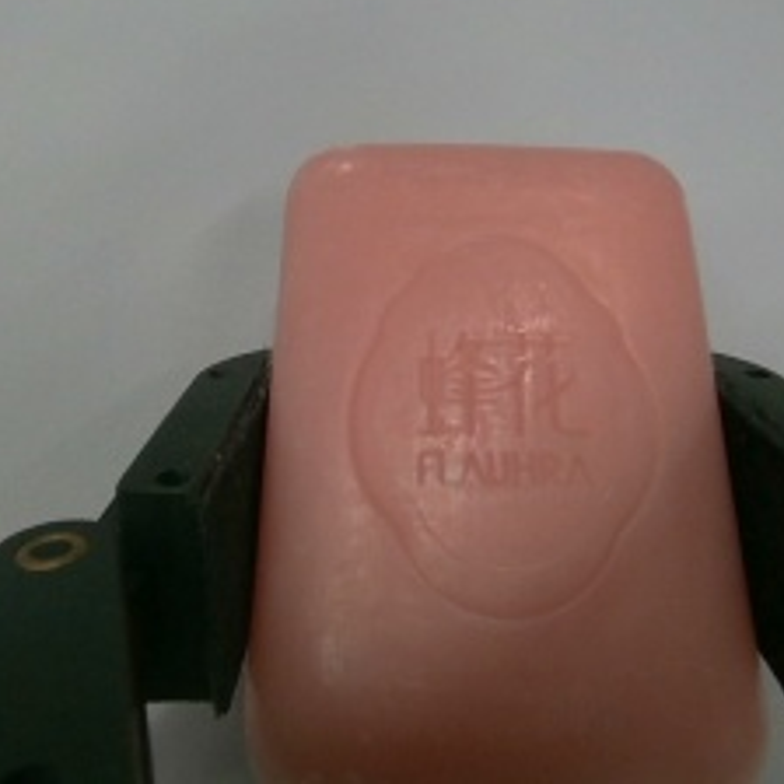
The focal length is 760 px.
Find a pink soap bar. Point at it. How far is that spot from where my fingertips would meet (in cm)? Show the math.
Where the fingertips would meet: at (464, 414), depth ~ 11.4 cm
Pink soap bar: at (505, 638), depth ~ 7.1 cm
Forward = object depth - fingertip depth = 7.1 - 11.4 = -4.3 cm
Right of the fingertips ~ 0.0 cm
Down from the fingertips ~ 1.8 cm
Total distance = sqrt(forward**2 + right**2 + down**2) = sqrt((-4.3)**2 + 0.0**2 + 1.8**2) = 4.7 cm
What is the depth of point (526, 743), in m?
0.069
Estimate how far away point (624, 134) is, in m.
0.132
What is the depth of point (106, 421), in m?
0.111
